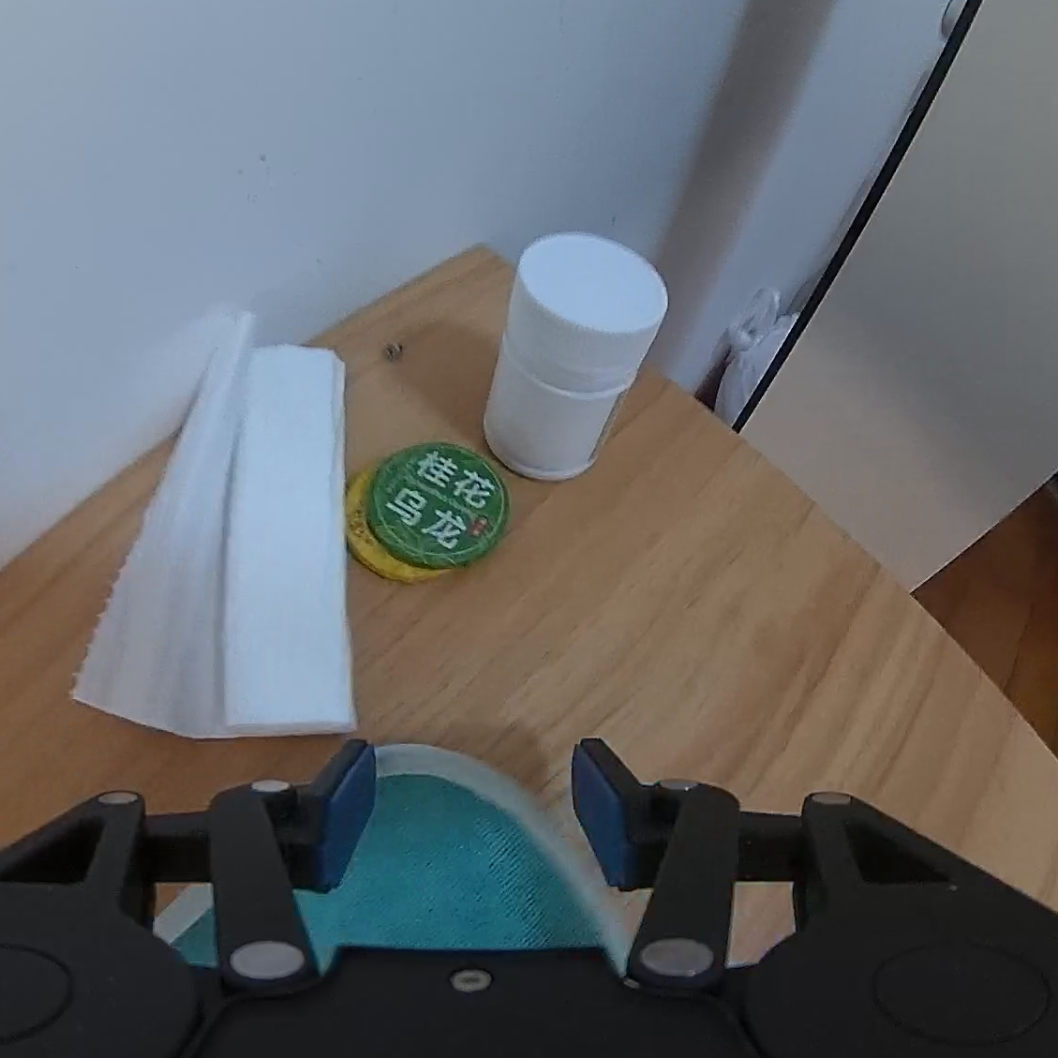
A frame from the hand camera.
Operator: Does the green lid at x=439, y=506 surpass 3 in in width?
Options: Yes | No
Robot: No
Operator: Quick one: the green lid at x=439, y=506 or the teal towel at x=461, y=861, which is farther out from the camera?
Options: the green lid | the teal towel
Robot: the green lid
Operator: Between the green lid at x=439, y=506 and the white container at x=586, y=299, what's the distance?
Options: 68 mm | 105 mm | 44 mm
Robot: 68 mm
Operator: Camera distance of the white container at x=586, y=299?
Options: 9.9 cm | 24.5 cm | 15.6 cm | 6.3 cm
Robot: 15.6 cm
